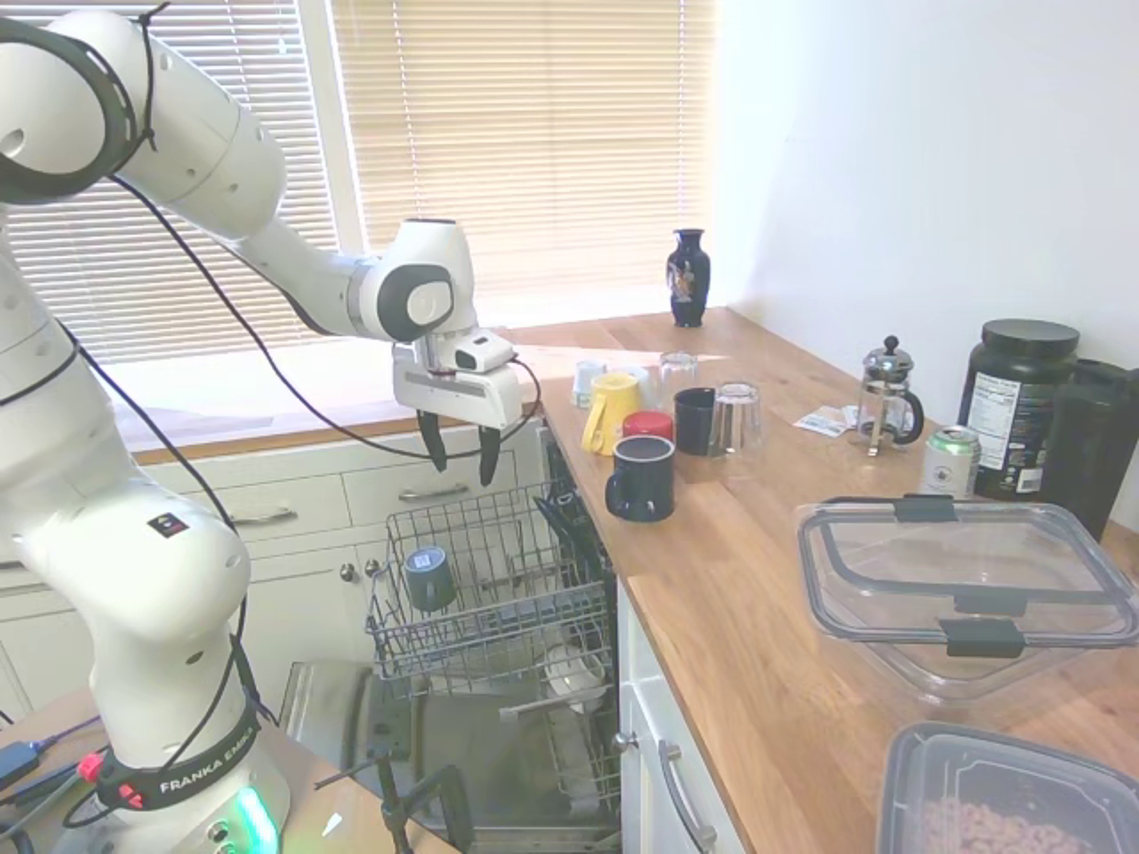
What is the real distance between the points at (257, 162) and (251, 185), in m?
0.02
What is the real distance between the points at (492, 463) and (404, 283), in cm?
29.0
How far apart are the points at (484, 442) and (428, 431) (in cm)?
10.4
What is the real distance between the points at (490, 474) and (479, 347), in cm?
18.8
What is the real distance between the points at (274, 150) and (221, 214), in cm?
7.0
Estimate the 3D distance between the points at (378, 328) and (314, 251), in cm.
12.6
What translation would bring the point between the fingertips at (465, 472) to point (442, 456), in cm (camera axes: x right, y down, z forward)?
-3.5, -2.2, 1.4
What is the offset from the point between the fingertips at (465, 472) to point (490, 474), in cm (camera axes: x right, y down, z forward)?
3.9, 0.0, -3.1
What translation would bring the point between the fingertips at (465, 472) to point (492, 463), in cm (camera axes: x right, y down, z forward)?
4.2, -1.4, -3.7
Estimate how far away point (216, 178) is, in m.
0.56
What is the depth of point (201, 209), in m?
0.57
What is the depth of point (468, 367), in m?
0.85
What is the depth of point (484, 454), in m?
0.93
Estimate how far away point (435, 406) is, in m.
0.94
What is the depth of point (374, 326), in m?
0.77
